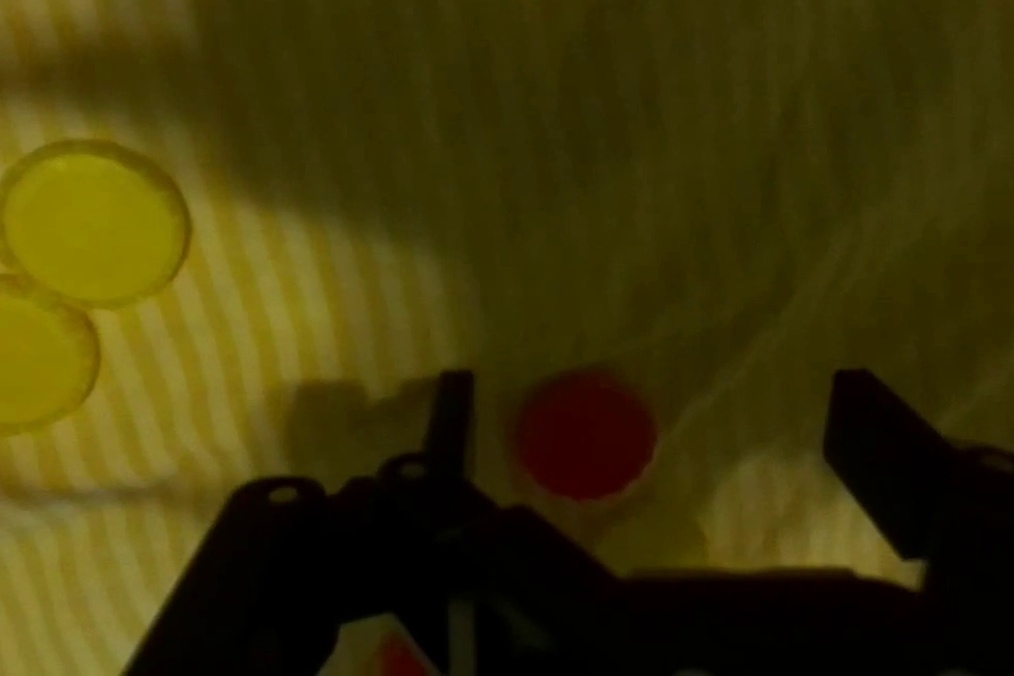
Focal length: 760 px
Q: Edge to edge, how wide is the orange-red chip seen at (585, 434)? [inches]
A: approx. 1.3in
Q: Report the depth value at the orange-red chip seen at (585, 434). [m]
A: approx. 0.173m
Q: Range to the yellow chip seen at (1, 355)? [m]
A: approx. 0.145m
